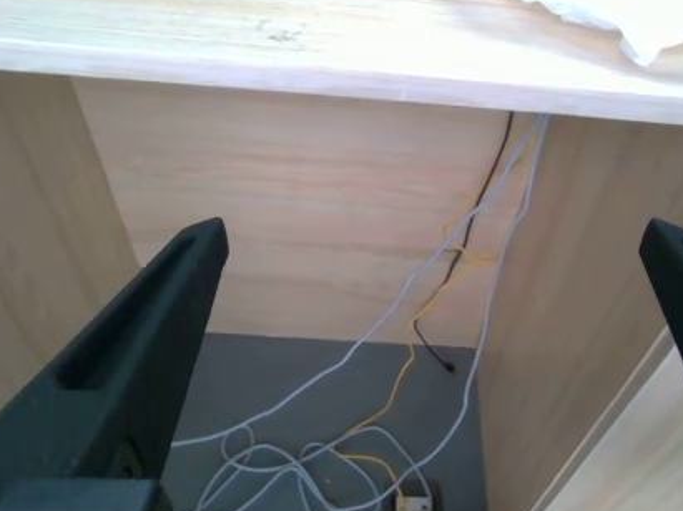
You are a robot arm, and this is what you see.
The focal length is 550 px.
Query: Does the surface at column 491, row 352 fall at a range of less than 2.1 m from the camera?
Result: yes
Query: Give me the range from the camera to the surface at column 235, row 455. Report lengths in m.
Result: 1.168 m
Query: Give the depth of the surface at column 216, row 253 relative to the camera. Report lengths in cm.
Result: 13.4 cm
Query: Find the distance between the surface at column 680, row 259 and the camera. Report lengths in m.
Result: 0.112 m
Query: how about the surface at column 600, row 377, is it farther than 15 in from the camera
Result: yes
